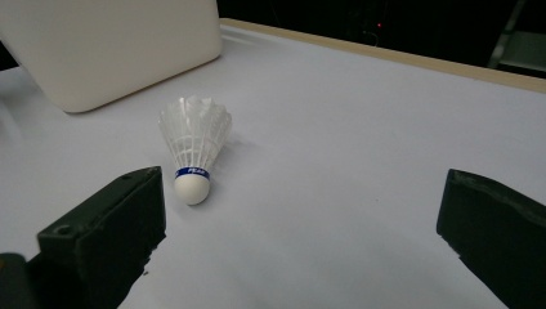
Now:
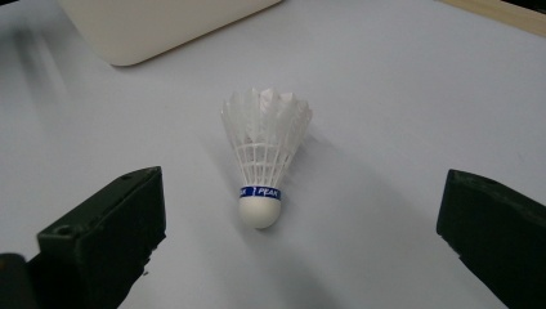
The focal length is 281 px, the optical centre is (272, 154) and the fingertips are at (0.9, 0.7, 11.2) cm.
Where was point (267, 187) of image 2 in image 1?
[195, 167]
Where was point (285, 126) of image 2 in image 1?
[207, 122]
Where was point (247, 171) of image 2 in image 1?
[180, 159]
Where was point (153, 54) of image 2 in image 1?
[105, 102]
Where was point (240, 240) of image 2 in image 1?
[177, 217]
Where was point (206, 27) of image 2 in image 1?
[152, 79]
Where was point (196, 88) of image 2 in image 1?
[142, 121]
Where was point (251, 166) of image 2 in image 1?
[182, 154]
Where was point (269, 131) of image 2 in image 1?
[194, 126]
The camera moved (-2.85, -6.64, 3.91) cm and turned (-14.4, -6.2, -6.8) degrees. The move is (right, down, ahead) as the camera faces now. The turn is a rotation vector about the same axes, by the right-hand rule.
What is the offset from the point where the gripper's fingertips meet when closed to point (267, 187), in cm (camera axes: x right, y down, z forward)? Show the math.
Same point in image 1: (195, 167)
Lens distortion: small
Without the rotation = (195, 167) rotated by (14.4, 6.2, 6.8) degrees = (229, 89)
Disparity in y = 89 - 187 = -98 px
Pixels from centre = 89 - 154 = -65 px
Depth = (focal length * move down - pixels from centre * move ahead) / disparity = (281 * (-6.64) - (-65) * 3.91) / (-98) = (-1865.84 - (-254.15)) / (-98) = -1611.69 / (-98) = 16.4 cm
Right of the camera = (x - centre x) * depth / focal length = (267 - 272) * 16.4 / 281 = -0.3 cm
Down from the camera = (y - centre y) * depth / focal length = (187 - 154) * 16.4 / 281 = 1.9 cm
Offset = (right, down, depth) - fingertips = (-0.3, 1.9, 16.4) - (0.9, 0.7, 11.2) = (-1.2, 1.2, 5.2) cm
Is that point where the fingertips would close? no
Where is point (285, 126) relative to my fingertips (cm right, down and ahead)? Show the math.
Same point in image 1: (207, 122)
Lens distortion: small
Without the rotation = (207, 122) rotated by (14.4, 6.2, 6.8) degrees = (244, 42)
Disparity in y = 42 - 126 = -84 px
Pixels from centre = 42 - 154 = -112 px
Depth = (focal length * move down - pixels from centre * move ahead) / disparity = (281 * (-6.64) - (-112) * 3.91) / (-84) = (-1865.84 - (-437.92)) / (-84) = -1427.92 / (-84) = 17.0 cm
Right of the camera = (x - centre x) * depth / focal length = (285 - 272) * 17.0 / 281 = 0.8 cm
Down from the camera = (y - centre y) * depth / focal length = (126 - 154) * 17.0 / 281 = -1.7 cm
Offset = (right, down, depth) - fingertips = (0.8, -1.7, 17.0) - (0.9, 0.7, 11.2) = (-0.1, -2.4, 5.8) cm
Is that point where the fingertips would close? no
